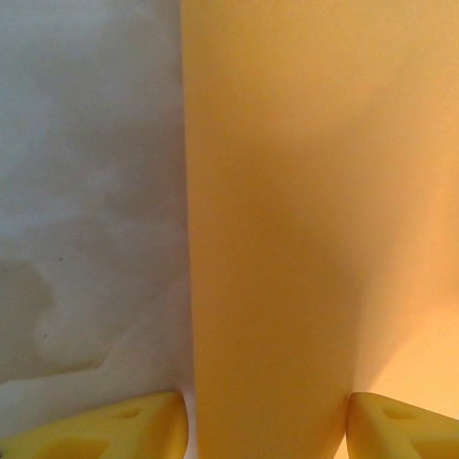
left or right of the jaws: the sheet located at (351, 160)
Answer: right
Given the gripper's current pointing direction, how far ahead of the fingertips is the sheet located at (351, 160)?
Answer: 16 millimetres
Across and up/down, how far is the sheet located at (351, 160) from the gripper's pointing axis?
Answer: right 18 millimetres and up 53 millimetres
